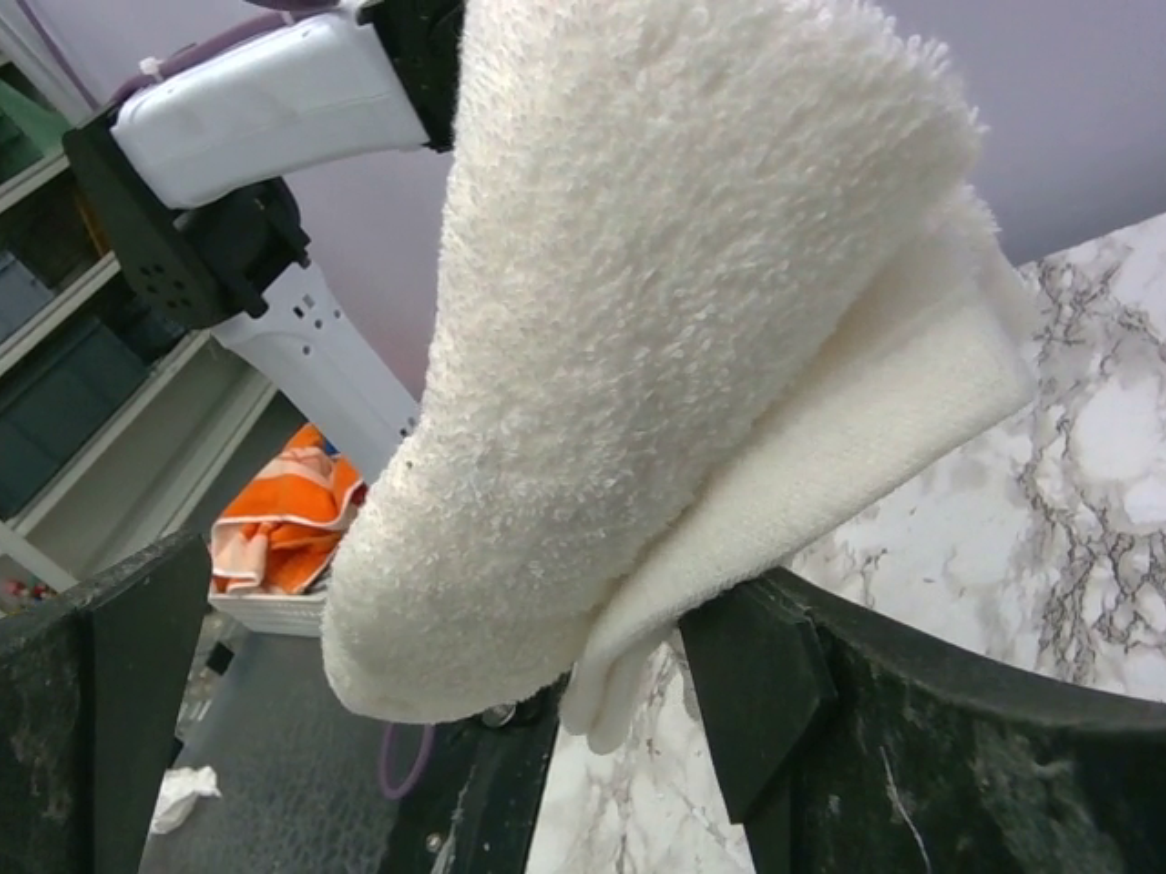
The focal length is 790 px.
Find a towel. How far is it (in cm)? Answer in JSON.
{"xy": [731, 292], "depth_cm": 8.6}
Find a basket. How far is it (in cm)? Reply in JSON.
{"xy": [276, 614], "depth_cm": 84.8}
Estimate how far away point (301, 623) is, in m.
0.83
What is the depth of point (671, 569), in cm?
11.5
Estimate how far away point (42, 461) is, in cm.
206.0
